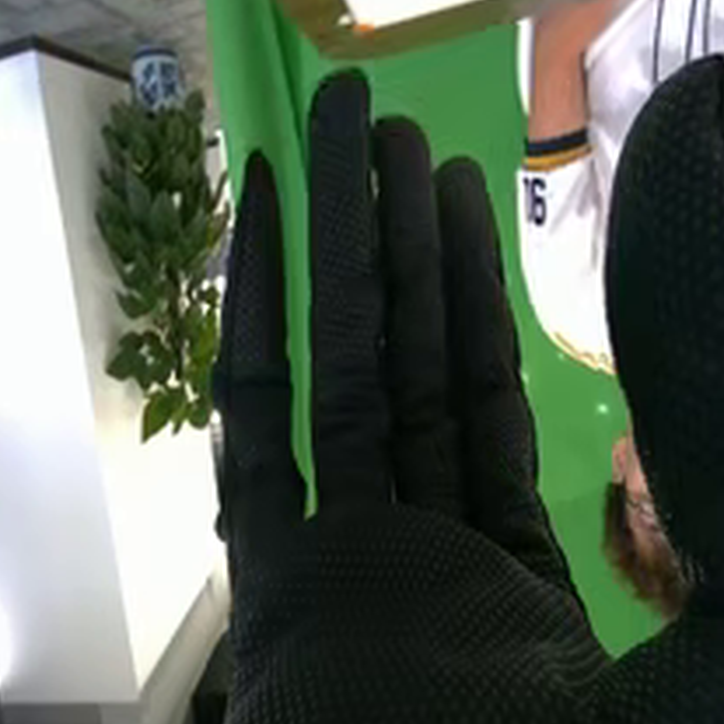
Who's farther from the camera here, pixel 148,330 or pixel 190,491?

Pixel 190,491

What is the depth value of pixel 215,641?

11.4 ft

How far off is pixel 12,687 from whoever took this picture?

9.0 ft

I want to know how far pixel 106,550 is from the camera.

8.4 ft

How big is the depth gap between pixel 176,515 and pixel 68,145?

2.6 ft

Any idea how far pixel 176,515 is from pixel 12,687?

3.7 ft

